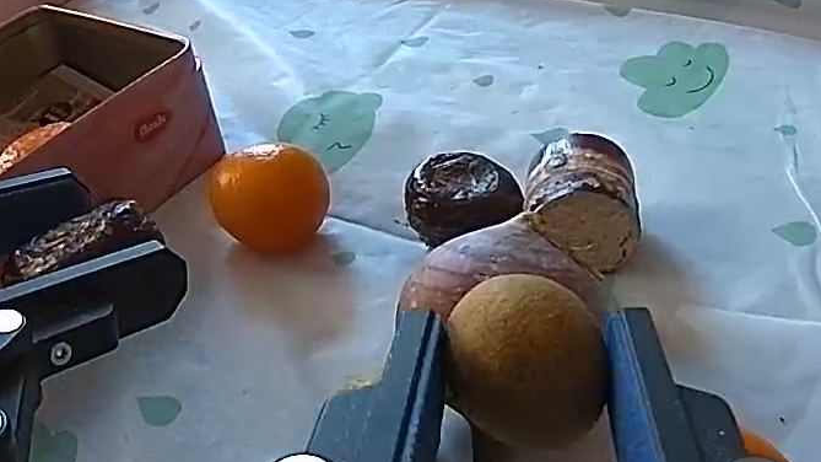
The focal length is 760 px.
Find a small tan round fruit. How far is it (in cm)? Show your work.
Location: (525, 350)
Edges: (525, 275), (529, 446)
Apparent size = √((529 - 525)² + (446 - 275)²) = 171 px
Real size ≈ 2.7 cm
Depth = focal length × real size / apparent size = 760 × 2.7 / 171 = 12.0 cm
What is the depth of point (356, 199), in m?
0.26
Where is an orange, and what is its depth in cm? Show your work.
Location: (266, 195)
Edges: (268, 143), (268, 253)
Apparent size = 253 - 143 = 110 px
Real size ≈ 3.6 cm
Depth = focal length × real size / apparent size = 760 × 3.6 / 110 = 24.9 cm
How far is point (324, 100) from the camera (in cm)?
31.0
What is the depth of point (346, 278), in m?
0.23
